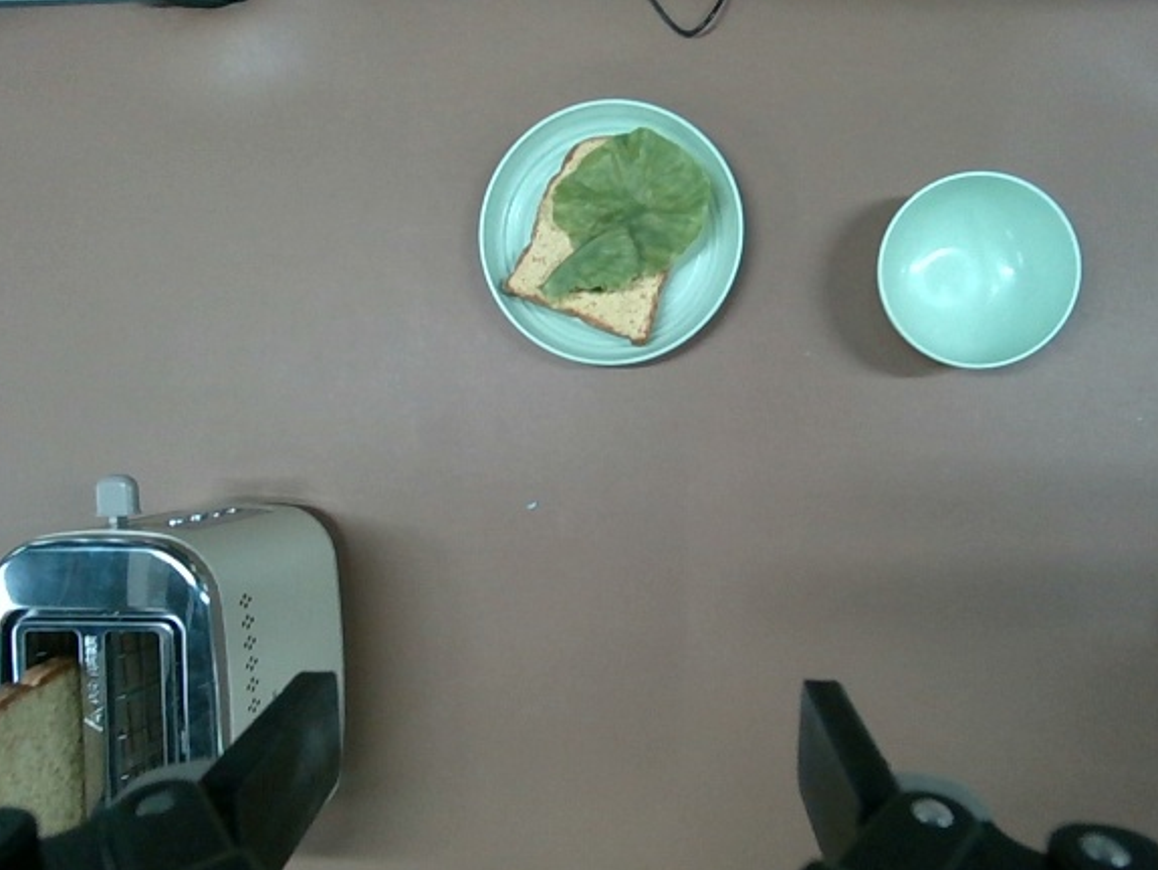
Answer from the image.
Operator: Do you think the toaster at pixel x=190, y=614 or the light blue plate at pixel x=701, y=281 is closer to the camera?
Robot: the toaster
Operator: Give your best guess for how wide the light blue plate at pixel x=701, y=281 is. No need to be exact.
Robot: 20 centimeters
